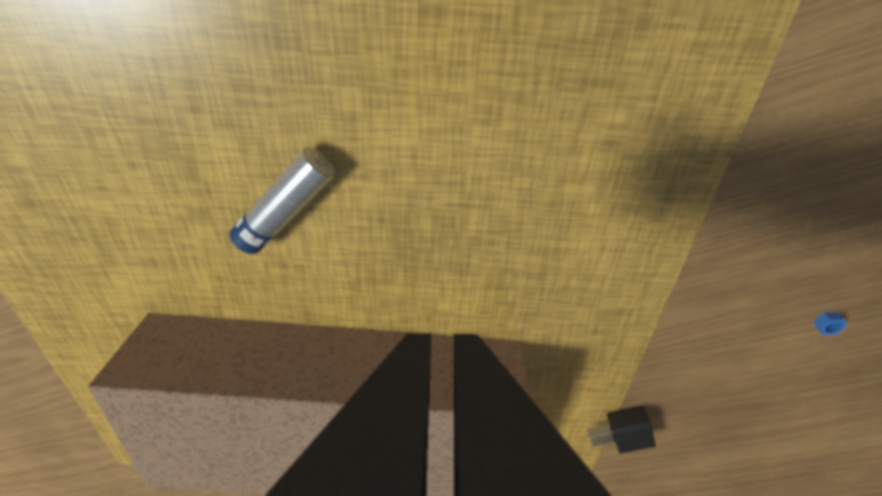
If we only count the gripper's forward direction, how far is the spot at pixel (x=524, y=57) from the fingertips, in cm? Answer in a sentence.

For the fingertips to be even with the spot at pixel (x=524, y=57), the arm must advance 12.3 cm.

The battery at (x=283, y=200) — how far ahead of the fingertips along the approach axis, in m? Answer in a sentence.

The gripper's remaining advance to be level with the battery at (x=283, y=200) is 0.104 m.

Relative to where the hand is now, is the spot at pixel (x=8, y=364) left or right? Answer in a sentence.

The lateral correction needed for the spot at pixel (x=8, y=364) is to the left.

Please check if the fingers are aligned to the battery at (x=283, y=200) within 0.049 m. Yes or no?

no

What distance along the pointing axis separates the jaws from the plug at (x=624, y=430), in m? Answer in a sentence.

The remaining forward travel before the fingers are even with the plug at (x=624, y=430) is 0.098 m.

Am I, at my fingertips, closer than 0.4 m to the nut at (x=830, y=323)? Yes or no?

yes

